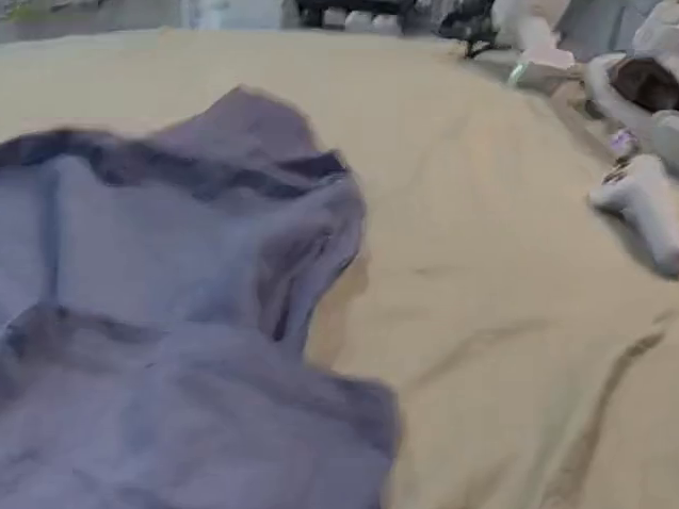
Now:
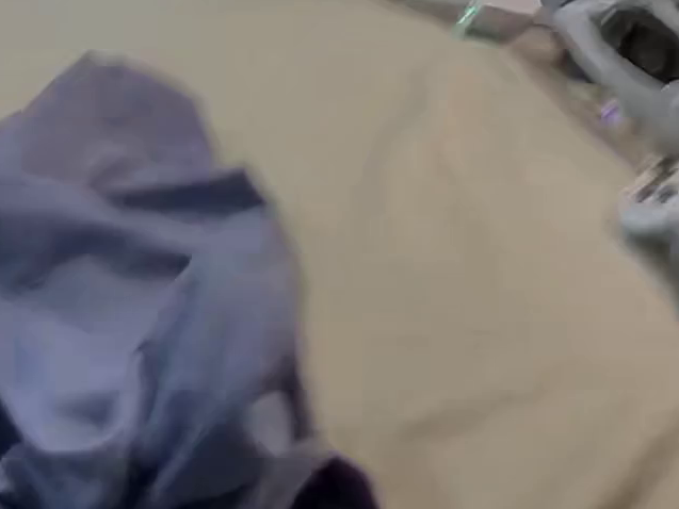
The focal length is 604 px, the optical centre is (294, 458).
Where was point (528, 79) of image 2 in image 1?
[554, 116]
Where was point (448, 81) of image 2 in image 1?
[496, 119]
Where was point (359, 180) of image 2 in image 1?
[436, 164]
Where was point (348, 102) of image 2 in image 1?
[432, 129]
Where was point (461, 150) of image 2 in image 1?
[494, 154]
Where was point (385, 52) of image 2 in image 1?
[457, 102]
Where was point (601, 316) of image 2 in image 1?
[555, 220]
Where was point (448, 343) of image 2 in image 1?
[472, 220]
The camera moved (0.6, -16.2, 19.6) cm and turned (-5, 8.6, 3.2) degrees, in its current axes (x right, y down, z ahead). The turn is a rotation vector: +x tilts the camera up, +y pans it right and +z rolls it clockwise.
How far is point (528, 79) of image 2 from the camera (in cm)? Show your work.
In image 1: (554, 116)
Lens distortion: too large to triangulate
Depth ~ 37.6 cm
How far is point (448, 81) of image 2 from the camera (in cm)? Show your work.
In image 1: (496, 119)
Lens distortion: too large to triangulate
Depth ~ 33.6 cm
